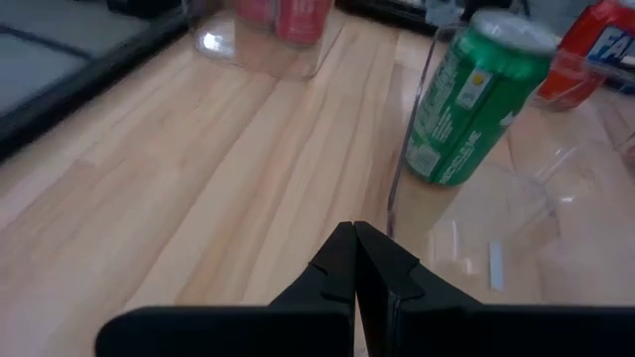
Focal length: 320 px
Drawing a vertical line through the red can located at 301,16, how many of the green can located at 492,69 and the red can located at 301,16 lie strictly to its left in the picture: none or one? none
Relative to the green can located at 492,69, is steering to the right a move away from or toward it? toward
